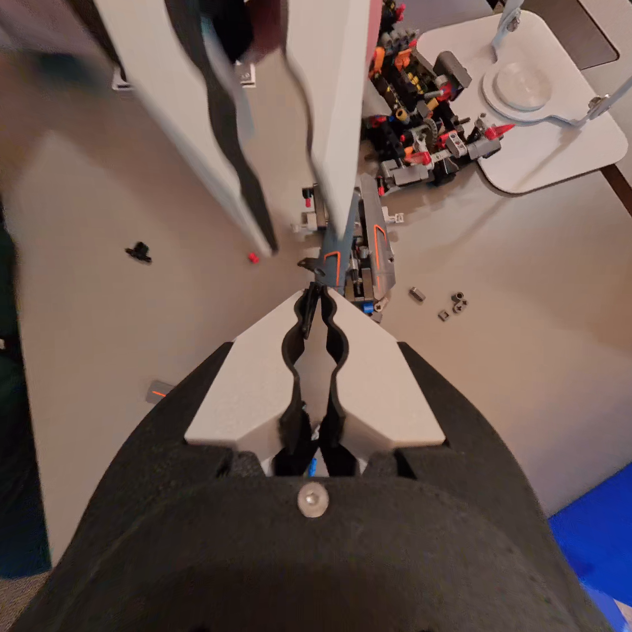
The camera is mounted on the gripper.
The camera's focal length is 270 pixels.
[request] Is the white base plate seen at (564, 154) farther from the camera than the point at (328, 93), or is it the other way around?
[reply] white base plate seen at (564, 154)
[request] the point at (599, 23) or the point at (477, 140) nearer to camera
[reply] point at (477, 140)
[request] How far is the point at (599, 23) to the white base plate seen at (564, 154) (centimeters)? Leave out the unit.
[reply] 21.7
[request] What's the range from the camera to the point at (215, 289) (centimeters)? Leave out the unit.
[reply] 24.1
